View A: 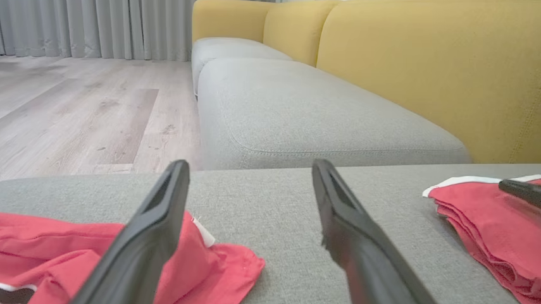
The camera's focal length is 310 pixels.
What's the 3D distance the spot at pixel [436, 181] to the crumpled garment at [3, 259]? It comes to 452 millimeters.
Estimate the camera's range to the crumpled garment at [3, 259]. Looks like 170 millimeters.
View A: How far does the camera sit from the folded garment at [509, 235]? The depth is 263 millimeters.
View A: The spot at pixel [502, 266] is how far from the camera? The spot at pixel [502, 266] sits about 256 millimeters away.
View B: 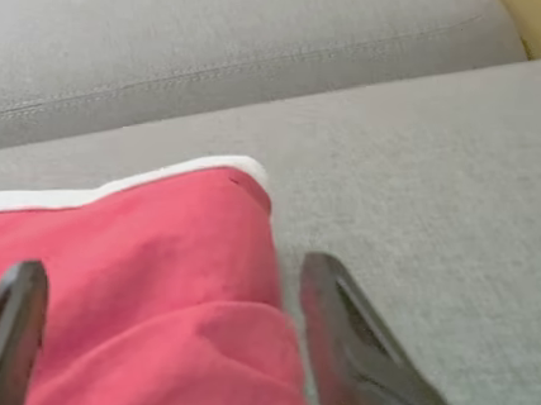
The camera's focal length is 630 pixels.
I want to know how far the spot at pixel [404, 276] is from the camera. 219 millimeters.
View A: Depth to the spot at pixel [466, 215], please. Approximately 282 millimeters.
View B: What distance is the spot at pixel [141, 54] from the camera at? 502 millimeters.
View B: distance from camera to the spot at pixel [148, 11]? Close to 538 millimeters.
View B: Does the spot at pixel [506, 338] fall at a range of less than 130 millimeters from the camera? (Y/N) N
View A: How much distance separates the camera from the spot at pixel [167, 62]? It's about 3250 millimeters away.
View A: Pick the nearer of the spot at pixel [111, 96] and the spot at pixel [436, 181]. Should be the spot at pixel [436, 181].
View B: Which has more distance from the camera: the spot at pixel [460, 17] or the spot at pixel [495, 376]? The spot at pixel [460, 17], I'd say.
